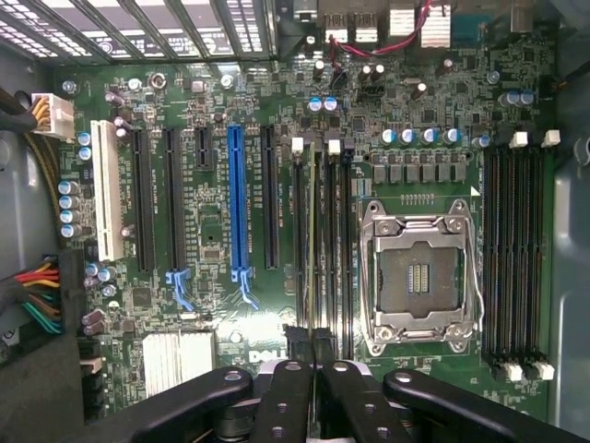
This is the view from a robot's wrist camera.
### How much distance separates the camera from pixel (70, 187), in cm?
It's 22.6 centimeters away.

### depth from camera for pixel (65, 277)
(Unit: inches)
It's about 8.6 inches away.

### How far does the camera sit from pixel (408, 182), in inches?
Its depth is about 9.2 inches.

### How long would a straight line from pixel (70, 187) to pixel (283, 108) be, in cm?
Roughly 14.3 centimeters.

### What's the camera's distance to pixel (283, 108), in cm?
About 23.2 centimeters from the camera.

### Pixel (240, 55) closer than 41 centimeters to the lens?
yes

